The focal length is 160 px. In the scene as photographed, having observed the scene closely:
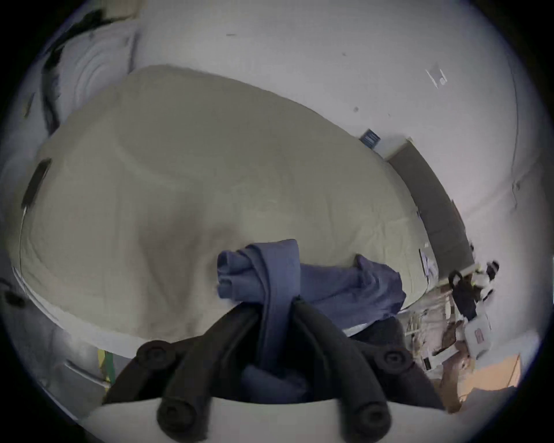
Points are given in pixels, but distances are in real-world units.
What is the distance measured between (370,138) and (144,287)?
5.322 feet

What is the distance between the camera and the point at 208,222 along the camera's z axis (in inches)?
10.75

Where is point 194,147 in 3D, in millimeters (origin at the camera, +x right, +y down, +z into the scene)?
(-195, -175, 329)

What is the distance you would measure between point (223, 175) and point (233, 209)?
8.7cm

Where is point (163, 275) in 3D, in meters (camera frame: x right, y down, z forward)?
(-0.175, 0.081, 0.203)

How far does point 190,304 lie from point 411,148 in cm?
170.2

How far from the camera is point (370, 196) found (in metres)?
0.62

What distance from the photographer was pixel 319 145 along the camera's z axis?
2.063 ft

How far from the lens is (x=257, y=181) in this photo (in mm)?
366

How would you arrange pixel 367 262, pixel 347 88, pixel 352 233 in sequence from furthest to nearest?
pixel 347 88 > pixel 352 233 > pixel 367 262

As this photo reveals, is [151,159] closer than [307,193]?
Yes

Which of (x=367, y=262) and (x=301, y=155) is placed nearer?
(x=367, y=262)

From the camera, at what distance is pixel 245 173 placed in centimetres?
36.1

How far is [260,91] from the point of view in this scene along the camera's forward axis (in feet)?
2.41

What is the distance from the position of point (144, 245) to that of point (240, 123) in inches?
17.62

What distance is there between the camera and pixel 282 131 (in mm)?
551

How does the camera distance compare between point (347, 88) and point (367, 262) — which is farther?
point (347, 88)

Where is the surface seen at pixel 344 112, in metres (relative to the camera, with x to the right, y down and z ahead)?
(0.496, -0.813, 0.966)

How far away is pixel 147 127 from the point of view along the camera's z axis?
0.29 m

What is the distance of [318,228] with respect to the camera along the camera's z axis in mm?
383

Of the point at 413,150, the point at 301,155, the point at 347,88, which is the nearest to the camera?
the point at 301,155

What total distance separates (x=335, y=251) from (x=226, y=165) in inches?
12.76

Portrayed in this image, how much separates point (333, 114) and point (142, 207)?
126.3cm
